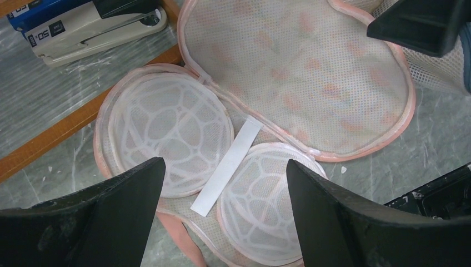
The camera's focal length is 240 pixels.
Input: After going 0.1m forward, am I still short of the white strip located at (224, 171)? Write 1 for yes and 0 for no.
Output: 0
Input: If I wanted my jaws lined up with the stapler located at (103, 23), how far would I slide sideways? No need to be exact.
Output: Left by 0.14m.
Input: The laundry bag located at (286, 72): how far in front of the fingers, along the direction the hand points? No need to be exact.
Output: Around 0.19m.
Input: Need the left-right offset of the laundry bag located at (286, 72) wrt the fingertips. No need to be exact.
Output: Right by 0.07m.
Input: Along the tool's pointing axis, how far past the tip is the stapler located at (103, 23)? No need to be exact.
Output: Around 0.18m.
